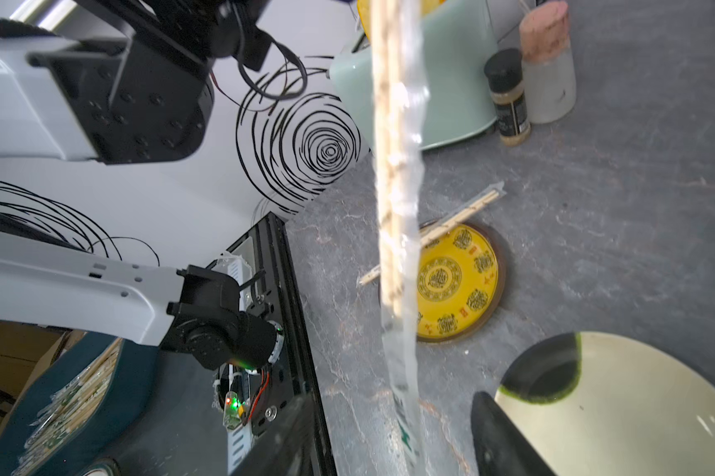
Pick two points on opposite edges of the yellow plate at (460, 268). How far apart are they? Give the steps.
True size ≈ 12.5 cm
Edge pixels: (459, 225), (462, 334)
Size in pixels = √((462 − 459)² + (334 − 225)²) = 109 px
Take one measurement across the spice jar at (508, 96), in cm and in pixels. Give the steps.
True size ≈ 3.5 cm
Edge pixels: (492, 99), (523, 95)
Size in pixels = √((523 − 492)² + (99 − 95)²) = 31 px
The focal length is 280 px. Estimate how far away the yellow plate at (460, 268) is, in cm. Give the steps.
Distance from the camera = focal length × true size / size in pixels = 280 × 12.5 / 109 = 32.1 cm
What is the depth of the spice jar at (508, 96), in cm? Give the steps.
Distance from the camera = focal length × true size / size in pixels = 280 × 3.5 / 31 = 31.6 cm
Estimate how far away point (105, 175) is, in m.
0.476
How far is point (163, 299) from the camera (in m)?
0.274
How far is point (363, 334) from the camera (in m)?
0.347
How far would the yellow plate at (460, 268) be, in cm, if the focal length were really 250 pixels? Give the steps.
Distance from the camera = focal length × true size / size in pixels = 250 × 12.5 / 109 = 28.7 cm
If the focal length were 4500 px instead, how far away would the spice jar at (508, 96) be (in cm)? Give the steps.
Distance from the camera = focal length × true size / size in pixels = 4500 × 3.5 / 31 = 508.1 cm
